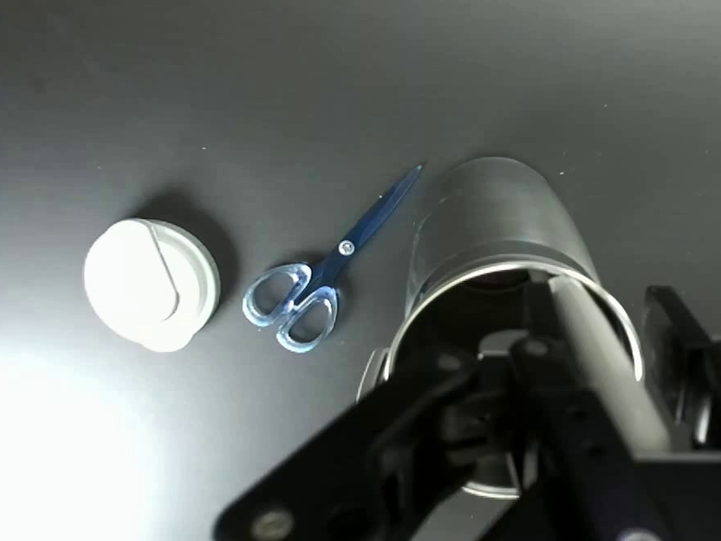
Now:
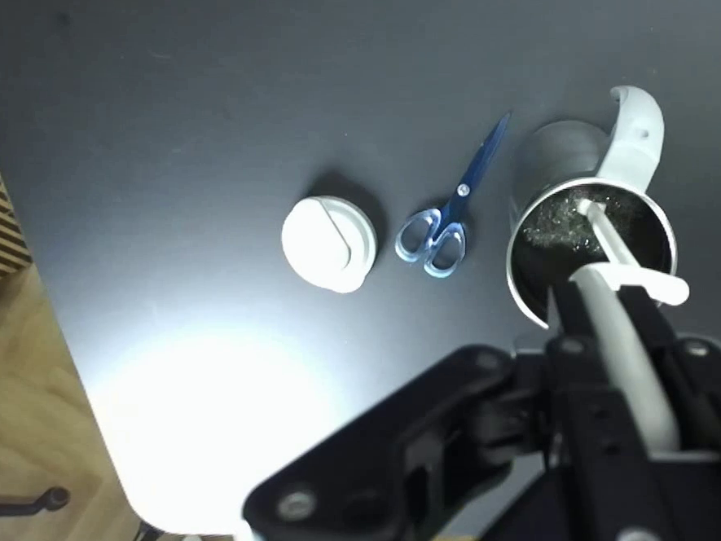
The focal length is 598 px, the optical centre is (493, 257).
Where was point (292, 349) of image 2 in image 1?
[74, 416]
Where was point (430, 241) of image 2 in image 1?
[291, 304]
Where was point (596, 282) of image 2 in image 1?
moved
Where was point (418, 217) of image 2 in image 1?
[280, 272]
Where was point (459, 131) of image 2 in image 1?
[353, 173]
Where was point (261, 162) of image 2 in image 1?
[77, 162]
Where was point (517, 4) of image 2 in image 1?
[452, 35]
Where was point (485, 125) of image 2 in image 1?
[387, 171]
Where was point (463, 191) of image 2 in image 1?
[345, 249]
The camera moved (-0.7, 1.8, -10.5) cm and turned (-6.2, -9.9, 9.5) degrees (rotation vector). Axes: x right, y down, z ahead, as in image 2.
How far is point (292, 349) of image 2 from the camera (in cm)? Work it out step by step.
Same point in image 1: (74, 416)
Lens distortion: small
Without the rotation = (74, 416) rotated by (6.2, 9.9, -9.5) degrees = (243, 388)
Disparity in x = 243 - 292 = -49 px
Pixels from centre = 243 - 493 = -250 px
Depth = (focal length * move right - pixels from centre * move ahead) / disparity = (598 * (-0.7) - (-250) * (-10.5)) / (-49) = (-418.6 - 2625) / (-49) = -3043.6 / (-49) = 62.1 cm
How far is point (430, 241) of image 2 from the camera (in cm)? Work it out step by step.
Same point in image 1: (291, 304)
Lens distortion: small
Without the rotation = (291, 304) rotated by (6.2, 9.9, -9.5) degrees = (406, 262)
Disparity in x = 406 - 430 = -24 px
Pixels from centre = 406 - 493 = -87 px
Depth = (focal length * move right - pixels from centre * move ahead) / disparity = (598 * (-0.7) - (-87) * (-10.5)) / (-24) = (-418.6 - 913.5) / (-24) = -1332.1 / (-24) = 55.5 cm
